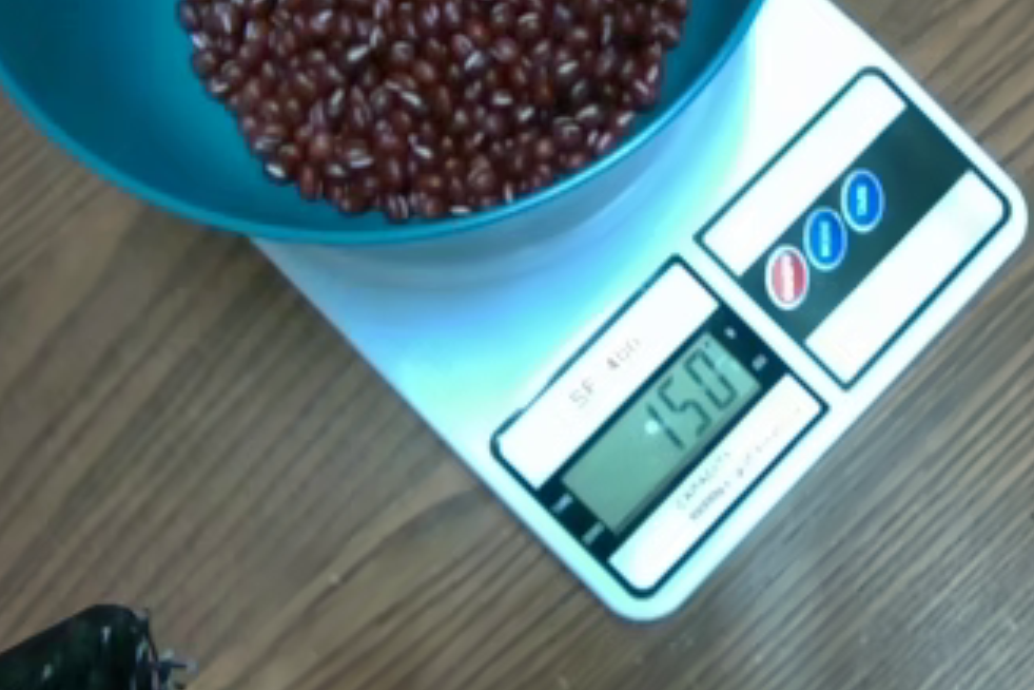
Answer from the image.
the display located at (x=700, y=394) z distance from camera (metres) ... 0.259
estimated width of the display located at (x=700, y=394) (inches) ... 0.8
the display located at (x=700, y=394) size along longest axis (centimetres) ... 5.1
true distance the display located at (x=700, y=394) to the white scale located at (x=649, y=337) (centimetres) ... 1.9
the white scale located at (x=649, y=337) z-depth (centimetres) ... 25.9
